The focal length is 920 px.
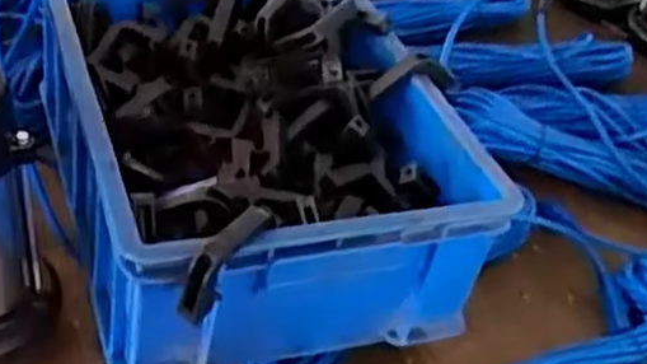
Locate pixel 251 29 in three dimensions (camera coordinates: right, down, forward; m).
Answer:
(-0.068, -0.142, 0.854)

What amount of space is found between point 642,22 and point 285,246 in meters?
0.86

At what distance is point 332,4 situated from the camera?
0.84 m

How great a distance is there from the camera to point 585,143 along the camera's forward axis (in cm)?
101.8

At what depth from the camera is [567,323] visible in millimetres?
880

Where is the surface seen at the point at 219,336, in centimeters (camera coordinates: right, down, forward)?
(-7.6, 11.2, 66.7)

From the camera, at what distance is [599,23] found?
1.31 m

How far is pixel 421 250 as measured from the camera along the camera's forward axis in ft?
2.20

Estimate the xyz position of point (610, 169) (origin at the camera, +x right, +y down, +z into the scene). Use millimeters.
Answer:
(304, -13, 998)

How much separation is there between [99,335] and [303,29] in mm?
317

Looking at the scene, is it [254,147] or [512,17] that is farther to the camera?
[512,17]

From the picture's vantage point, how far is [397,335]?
74.4 centimetres

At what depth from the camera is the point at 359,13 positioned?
2.732 feet

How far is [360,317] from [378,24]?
10.83 inches

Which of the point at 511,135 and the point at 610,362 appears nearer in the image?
the point at 610,362

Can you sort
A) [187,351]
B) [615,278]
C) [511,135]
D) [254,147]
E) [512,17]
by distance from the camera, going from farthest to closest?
1. [512,17]
2. [511,135]
3. [615,278]
4. [254,147]
5. [187,351]

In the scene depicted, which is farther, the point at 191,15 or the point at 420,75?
the point at 191,15

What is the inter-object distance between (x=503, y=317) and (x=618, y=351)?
104 mm

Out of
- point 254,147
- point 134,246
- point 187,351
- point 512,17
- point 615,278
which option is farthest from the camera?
point 512,17

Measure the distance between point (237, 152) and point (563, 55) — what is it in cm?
55.6

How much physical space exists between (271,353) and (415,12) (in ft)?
1.95

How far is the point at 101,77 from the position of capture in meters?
0.80

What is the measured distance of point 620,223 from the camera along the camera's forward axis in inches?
38.92
